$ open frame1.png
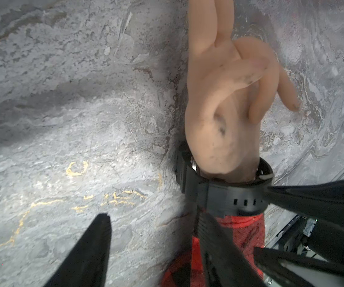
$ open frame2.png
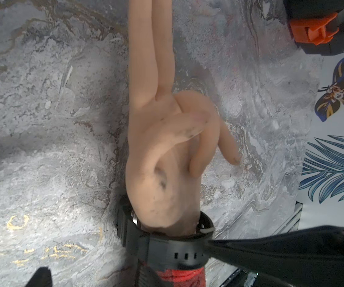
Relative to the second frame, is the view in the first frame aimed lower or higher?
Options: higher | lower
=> lower
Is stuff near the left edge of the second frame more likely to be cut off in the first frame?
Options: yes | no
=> no
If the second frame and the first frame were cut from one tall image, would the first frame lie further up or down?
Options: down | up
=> down
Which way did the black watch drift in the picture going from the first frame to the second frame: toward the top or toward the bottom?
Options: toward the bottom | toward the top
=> toward the bottom
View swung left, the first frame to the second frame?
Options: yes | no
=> no
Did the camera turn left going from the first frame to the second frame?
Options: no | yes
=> no
